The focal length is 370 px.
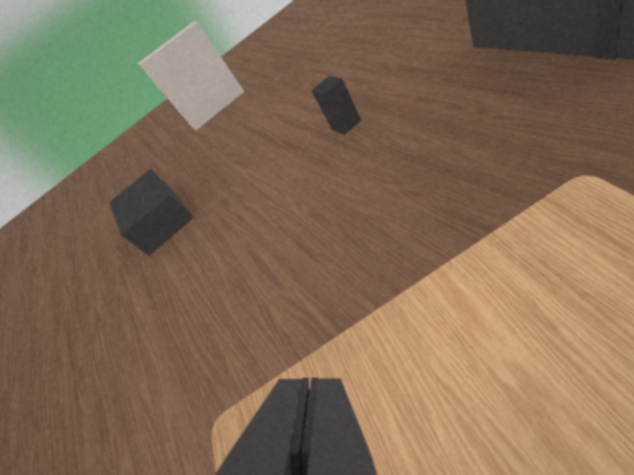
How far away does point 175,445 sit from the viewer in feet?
4.310

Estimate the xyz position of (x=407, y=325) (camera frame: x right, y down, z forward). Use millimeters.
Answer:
(66, 63, 266)

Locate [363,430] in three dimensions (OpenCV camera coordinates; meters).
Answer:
(0.030, 0.122, 0.236)

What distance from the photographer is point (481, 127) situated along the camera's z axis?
1.580 metres

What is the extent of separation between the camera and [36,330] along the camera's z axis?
7.345ft

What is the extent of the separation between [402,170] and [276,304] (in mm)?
790

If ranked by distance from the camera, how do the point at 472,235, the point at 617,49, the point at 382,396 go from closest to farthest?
the point at 382,396
the point at 472,235
the point at 617,49

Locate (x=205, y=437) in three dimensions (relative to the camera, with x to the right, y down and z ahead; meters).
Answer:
(-0.369, 0.669, 1.276)

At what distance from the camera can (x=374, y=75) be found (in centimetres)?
229.8

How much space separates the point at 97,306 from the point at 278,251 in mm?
1134

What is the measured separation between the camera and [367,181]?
1706 millimetres

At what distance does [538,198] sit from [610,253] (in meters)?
1.166

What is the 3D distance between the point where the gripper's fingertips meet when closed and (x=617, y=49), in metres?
1.957

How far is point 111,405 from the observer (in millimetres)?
1576

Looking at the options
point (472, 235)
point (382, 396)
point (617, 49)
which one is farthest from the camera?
point (617, 49)

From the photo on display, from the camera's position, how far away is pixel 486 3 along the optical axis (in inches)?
68.72

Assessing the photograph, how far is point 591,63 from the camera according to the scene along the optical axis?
1510 mm

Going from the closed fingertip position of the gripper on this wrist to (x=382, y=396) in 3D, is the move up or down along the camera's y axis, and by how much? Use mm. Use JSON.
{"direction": "down", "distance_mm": 50}

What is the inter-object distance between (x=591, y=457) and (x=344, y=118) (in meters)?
1.950

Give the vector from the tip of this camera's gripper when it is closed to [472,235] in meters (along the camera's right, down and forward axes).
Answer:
(0.542, -0.061, 1.144)

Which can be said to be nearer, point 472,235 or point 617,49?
point 472,235

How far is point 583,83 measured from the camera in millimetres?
1463

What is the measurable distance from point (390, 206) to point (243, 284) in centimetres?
71.8

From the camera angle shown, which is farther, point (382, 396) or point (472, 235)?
point (472, 235)

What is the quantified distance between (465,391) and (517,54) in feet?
6.717
